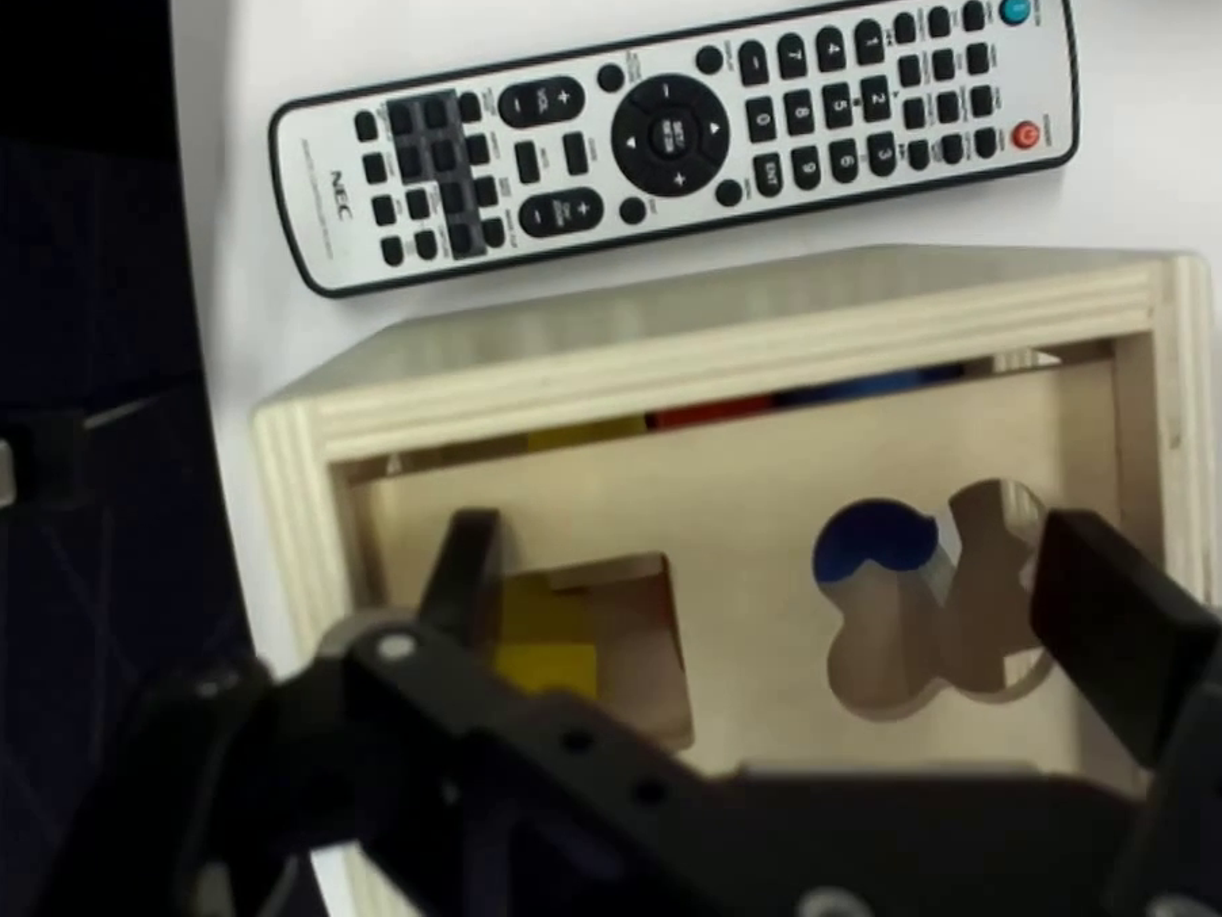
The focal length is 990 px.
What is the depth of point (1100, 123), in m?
0.275
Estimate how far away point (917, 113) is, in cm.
24.8
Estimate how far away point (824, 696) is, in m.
0.164
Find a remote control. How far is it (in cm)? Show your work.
Location: (514, 163)
Edges: (279, 205), (1075, 62)
Apparent size = √((1075 − 279)² + (205 − 62)²) = 809 px
Physical size ≈ 20.2 cm
Distance from the camera = focal length × physical size / apparent size = 990 × 20.2 / 809 = 24.7 cm
